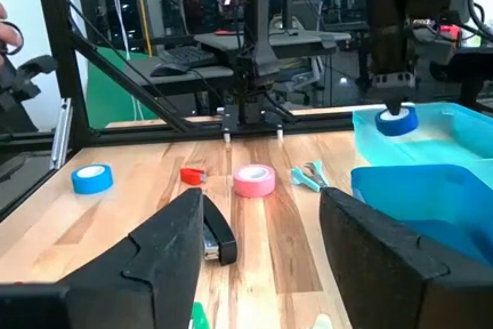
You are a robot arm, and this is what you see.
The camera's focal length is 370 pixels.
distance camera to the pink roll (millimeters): 539
